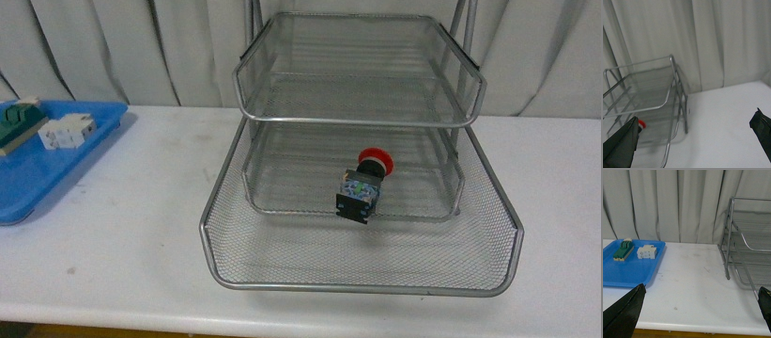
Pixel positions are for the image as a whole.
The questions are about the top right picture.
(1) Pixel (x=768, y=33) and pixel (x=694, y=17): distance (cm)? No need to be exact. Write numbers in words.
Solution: Thirty-three centimetres
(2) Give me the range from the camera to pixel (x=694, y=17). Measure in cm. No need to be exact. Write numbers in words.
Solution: Fifty-six centimetres
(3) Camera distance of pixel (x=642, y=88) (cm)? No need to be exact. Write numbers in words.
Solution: Seventy centimetres
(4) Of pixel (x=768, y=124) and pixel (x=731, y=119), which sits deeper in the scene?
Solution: Pixel (x=731, y=119)
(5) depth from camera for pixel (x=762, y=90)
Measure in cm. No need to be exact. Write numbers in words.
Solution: Sixty-four centimetres
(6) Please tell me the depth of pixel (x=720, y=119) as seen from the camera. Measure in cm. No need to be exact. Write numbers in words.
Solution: Fifty-three centimetres
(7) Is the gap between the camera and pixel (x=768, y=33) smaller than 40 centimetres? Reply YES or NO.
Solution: NO
